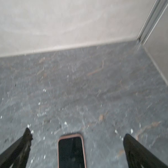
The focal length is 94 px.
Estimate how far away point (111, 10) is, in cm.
39.4
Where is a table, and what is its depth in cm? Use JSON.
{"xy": [80, 90], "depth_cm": 36.8}
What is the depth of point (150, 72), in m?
0.39
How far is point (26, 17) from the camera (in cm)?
38.0
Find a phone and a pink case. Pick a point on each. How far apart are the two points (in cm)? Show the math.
Phone: pixel (71, 151), depth ≈ 26.6 cm
Pink case: pixel (70, 136), depth ≈ 28.3 cm
Difference in the image plane ≈ 3.2 cm
Depth difference = 28.3 − 26.6 = 1.7 cm
Straight-line distance = √(difference in the image plane² + depth difference²) = √(3.2² + 1.7²) = 3.6 cm
